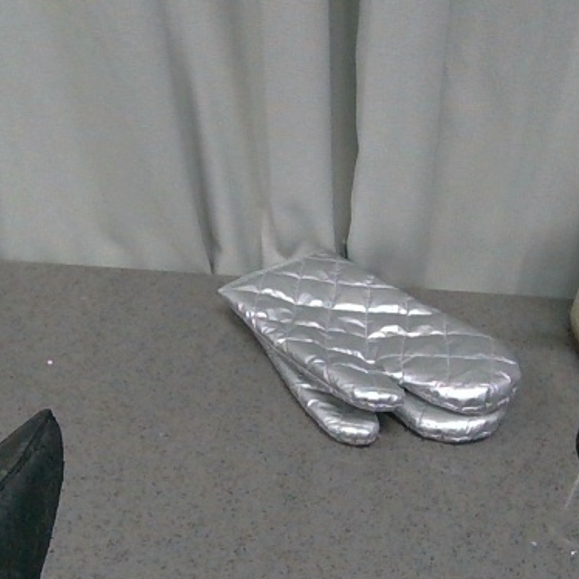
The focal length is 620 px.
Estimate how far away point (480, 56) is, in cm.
55.7
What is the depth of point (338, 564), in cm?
39.9
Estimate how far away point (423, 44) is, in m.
0.537
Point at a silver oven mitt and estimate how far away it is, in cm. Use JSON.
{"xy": [353, 333], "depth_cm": 56.3}
